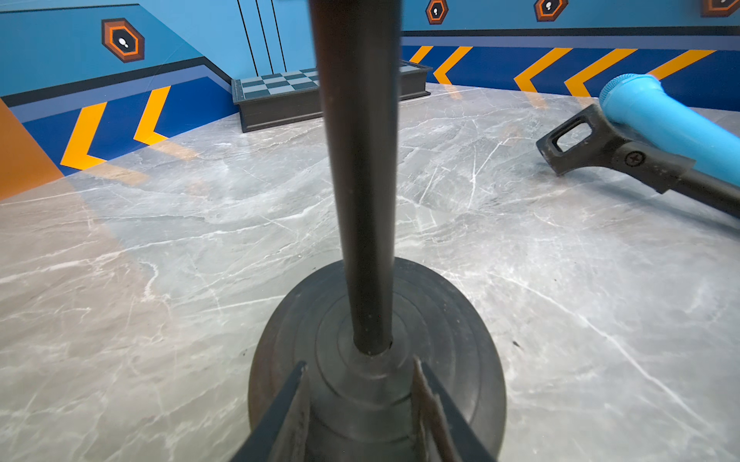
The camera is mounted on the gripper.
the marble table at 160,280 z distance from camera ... 6.9 in
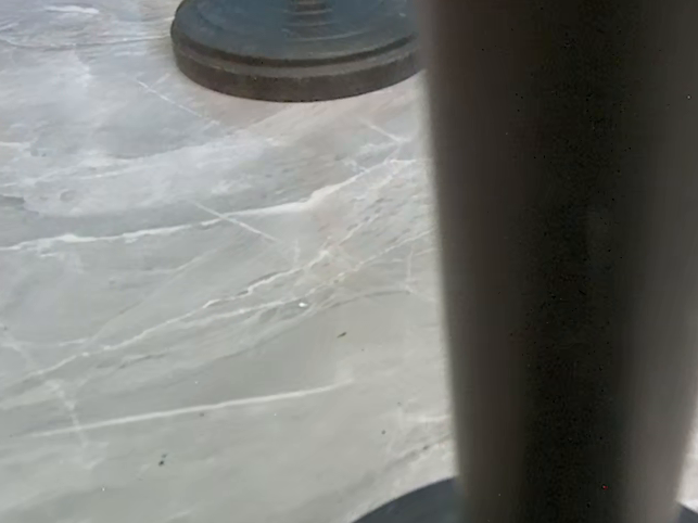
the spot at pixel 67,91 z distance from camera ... 12.8 in
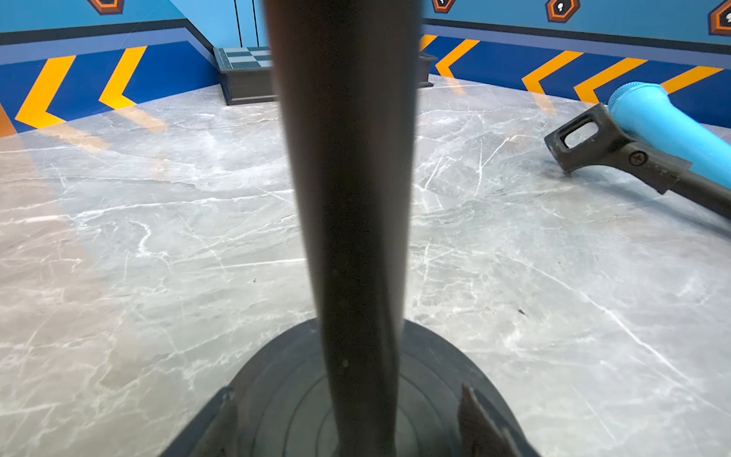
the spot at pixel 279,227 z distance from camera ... 8.3 in
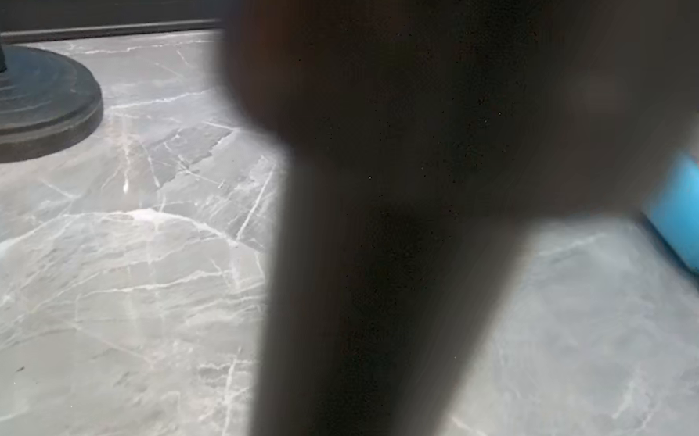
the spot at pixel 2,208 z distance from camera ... 8.6 in
